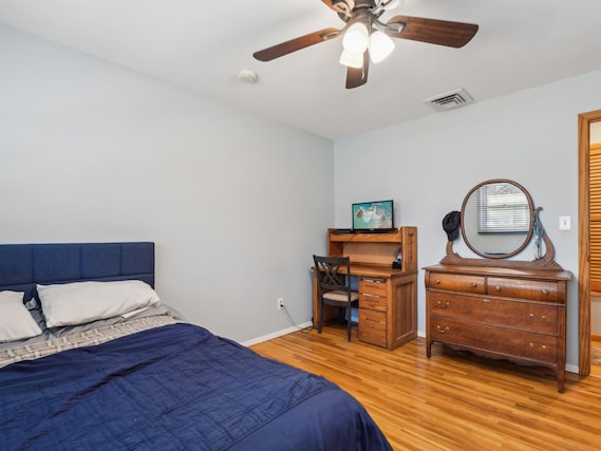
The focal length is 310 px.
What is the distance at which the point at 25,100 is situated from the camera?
2.07m

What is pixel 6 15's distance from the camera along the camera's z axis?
6.29 ft

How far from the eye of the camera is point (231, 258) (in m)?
3.16

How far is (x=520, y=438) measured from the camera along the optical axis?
177 cm

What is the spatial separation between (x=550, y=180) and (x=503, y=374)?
1707 mm

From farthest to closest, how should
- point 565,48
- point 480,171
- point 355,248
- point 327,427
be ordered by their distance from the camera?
point 355,248
point 480,171
point 565,48
point 327,427

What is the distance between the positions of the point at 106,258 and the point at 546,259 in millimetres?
3576

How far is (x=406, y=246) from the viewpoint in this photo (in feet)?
11.1

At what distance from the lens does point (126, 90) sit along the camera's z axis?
2.49 m

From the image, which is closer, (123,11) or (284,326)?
(123,11)

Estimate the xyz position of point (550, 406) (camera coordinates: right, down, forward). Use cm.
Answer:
(169, 122, 209)

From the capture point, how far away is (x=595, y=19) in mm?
1882

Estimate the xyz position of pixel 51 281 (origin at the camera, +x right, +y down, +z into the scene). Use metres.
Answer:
(-1.63, 0.37, 2.07)

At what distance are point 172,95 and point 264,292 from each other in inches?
83.3

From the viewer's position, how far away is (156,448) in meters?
0.86

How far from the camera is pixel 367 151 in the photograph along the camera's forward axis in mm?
4003

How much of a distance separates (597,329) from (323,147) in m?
3.73

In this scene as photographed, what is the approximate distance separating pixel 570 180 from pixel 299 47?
2517 millimetres

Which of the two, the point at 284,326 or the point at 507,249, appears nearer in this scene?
the point at 507,249

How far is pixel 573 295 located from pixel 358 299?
6.12ft

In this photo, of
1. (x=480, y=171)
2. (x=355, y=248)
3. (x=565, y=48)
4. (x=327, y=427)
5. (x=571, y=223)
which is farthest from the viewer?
(x=355, y=248)

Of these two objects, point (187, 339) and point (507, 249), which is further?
point (507, 249)

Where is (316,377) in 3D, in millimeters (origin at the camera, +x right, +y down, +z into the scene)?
(65, 620, 1279)
